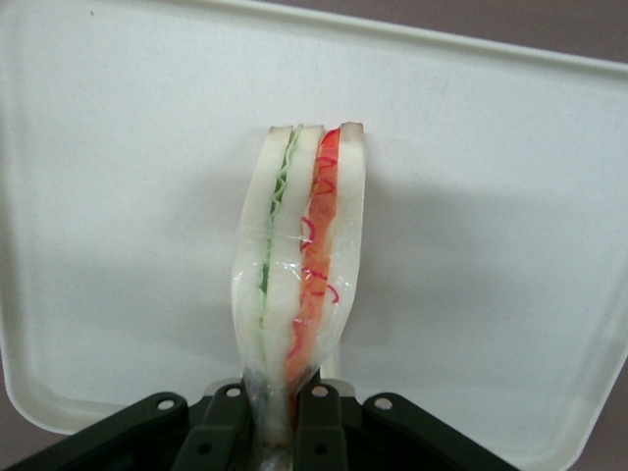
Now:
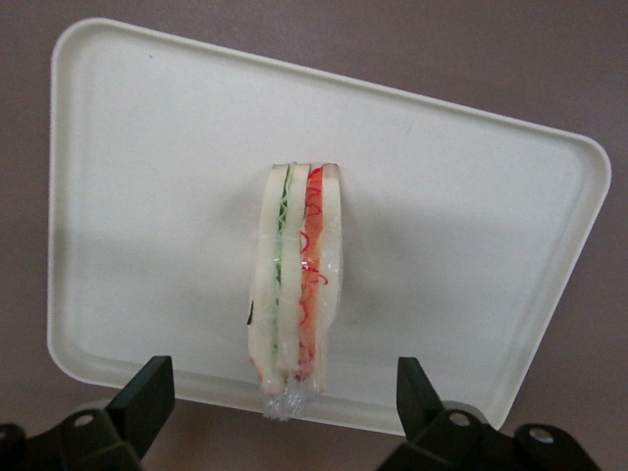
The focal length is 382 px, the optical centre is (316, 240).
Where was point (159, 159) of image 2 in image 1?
[119, 151]
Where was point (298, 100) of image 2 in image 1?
[293, 58]
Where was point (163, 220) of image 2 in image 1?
[132, 229]
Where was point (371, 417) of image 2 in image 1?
hidden
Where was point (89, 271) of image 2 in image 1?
[49, 298]
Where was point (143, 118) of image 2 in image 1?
[92, 98]
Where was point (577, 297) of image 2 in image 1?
out of view
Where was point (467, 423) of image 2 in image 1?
on the gripper
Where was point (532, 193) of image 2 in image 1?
[615, 162]
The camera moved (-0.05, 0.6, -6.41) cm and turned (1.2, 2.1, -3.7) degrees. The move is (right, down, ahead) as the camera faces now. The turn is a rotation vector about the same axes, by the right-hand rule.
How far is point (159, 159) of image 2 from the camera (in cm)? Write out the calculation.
Match in image 1: (119, 151)
Lens distortion: small
Without the rotation = (119, 151) rotated by (-1.2, -2.1, 3.7) degrees = (108, 145)
Shift in x = 108 - 159 = -51 px
Pixels from centre = 108 - 316 = -208 px
Depth = (focal length · move right - pixels from centre · move ahead) / shift = (382 · (-0.05) - (-208) · (-6.41)) / (-51) = (-19.1 - 1333.28) / (-51) = -1352.38 / (-51) = 26.5 cm
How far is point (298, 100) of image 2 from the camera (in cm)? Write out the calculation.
Match in image 1: (293, 58)
Lens distortion: small
Without the rotation = (293, 58) rotated by (-1.2, -2.1, 3.7) degrees = (291, 66)
Shift in y = 66 - 100 = -34 px
Pixels from centre = 66 - 240 = -174 px
Depth = (focal length · move down - pixels from centre · move ahead) / shift = (382 · 0.6 - (-174) · (-6.41)) / (-34) = (229.2 - 1115.34) / (-34) = -886.14 / (-34) = 26.1 cm
